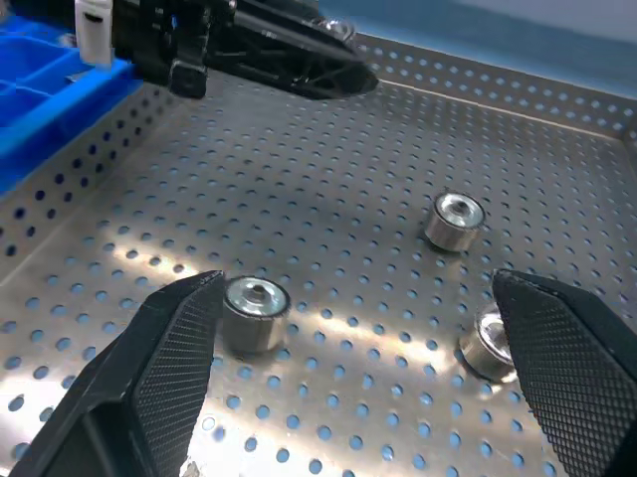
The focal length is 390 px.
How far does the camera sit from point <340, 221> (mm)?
It's about 292 millimeters away.

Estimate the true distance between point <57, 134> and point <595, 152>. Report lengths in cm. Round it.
approx 47 centimeters

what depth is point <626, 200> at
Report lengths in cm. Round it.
Approximately 35 centimeters.

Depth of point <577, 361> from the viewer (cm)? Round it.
Roughly 7 centimeters.

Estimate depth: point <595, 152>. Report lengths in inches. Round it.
Roughly 16 inches.

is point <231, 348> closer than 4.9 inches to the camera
No

